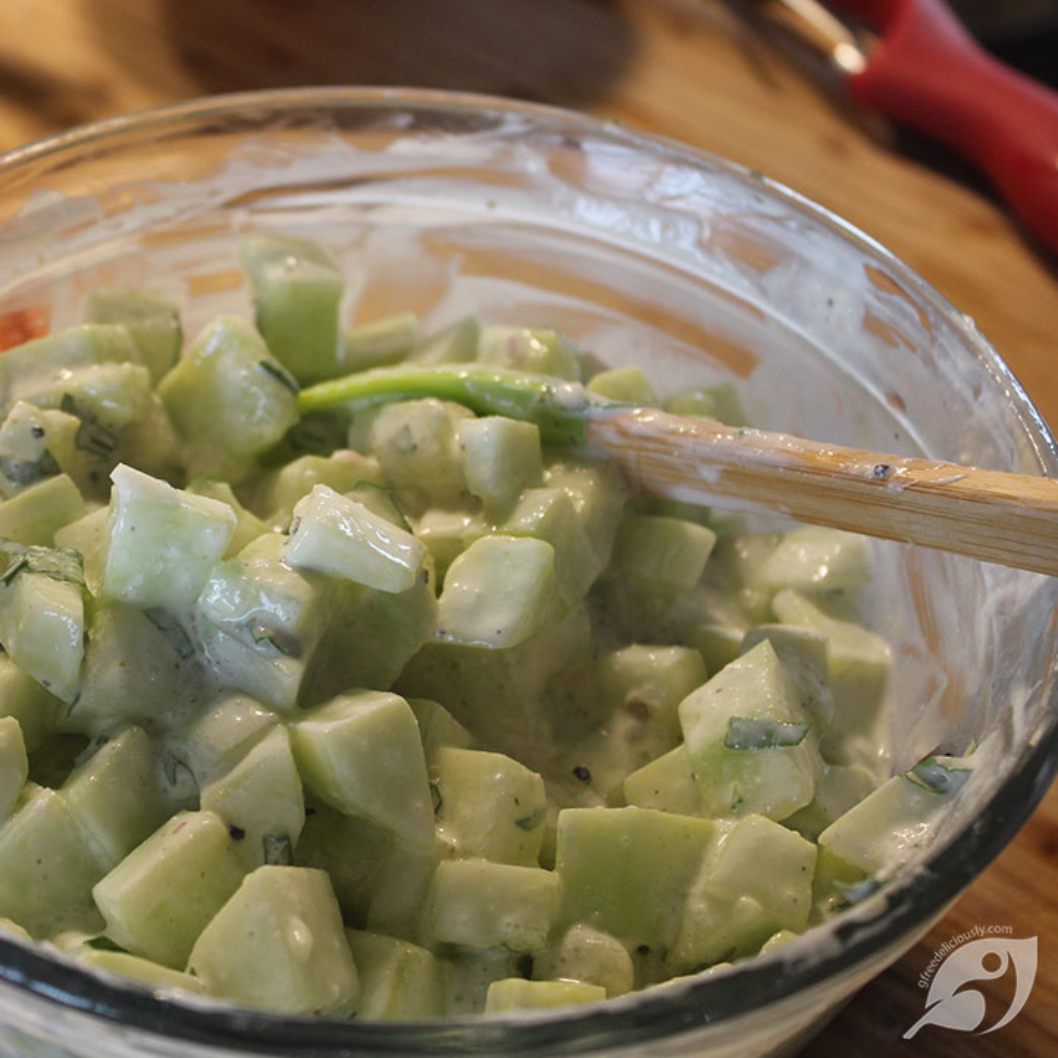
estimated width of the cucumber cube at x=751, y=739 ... 0.015m
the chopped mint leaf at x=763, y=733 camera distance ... 0.245m
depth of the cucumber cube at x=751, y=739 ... 0.244m
